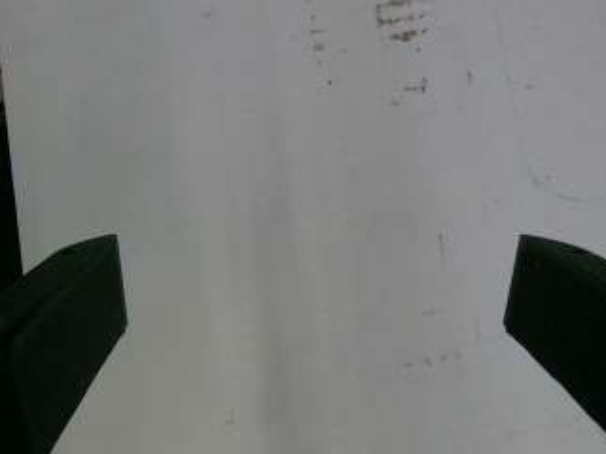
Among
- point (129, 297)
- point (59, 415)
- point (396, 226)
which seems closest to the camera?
point (59, 415)

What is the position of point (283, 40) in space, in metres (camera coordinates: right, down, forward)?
(-0.012, -0.112, 0.246)

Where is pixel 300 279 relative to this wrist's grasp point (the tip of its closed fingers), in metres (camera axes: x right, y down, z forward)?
(-0.004, 0.023, 0.124)

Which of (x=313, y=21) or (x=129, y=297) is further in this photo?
(x=313, y=21)

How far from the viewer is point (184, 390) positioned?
22.4 centimetres

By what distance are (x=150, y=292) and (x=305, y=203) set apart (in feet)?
0.333

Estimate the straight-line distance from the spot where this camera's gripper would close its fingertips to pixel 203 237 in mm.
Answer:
132

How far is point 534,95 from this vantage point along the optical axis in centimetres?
26.4

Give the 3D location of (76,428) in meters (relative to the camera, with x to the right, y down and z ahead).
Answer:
(-0.123, 0.110, 0.215)

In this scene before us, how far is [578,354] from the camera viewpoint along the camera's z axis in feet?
0.267

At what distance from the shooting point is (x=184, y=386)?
0.224 metres

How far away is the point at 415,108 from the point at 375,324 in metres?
0.131

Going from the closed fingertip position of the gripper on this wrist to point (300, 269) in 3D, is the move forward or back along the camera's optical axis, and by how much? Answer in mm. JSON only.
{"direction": "forward", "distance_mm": 124}

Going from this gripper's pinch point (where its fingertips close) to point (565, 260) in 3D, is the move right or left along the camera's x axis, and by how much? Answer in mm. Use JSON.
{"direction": "right", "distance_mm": 49}

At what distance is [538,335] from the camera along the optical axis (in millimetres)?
92

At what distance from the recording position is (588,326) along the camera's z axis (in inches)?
3.08

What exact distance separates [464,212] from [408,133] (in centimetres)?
5.8

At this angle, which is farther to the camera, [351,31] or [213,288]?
[351,31]

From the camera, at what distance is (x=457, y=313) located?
0.247 m

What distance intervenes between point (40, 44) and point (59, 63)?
0.62 inches

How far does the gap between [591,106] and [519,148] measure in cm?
5.6

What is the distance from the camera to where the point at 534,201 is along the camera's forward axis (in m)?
0.258

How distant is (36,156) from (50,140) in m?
0.011

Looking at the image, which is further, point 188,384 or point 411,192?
point 411,192

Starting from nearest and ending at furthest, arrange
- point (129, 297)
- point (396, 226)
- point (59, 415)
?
point (59, 415), point (129, 297), point (396, 226)

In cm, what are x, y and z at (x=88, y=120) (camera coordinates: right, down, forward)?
(-12.3, -6.1, 22.8)

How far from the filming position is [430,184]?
9.87 inches
